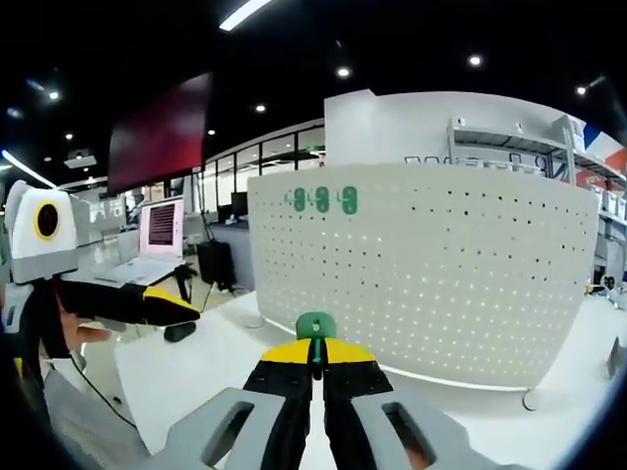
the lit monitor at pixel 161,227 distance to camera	68 cm
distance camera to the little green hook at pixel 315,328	12 cm
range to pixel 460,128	145 cm
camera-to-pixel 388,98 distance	230 cm
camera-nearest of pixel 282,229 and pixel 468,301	pixel 468,301
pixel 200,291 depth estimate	233 cm
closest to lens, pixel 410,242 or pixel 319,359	pixel 319,359
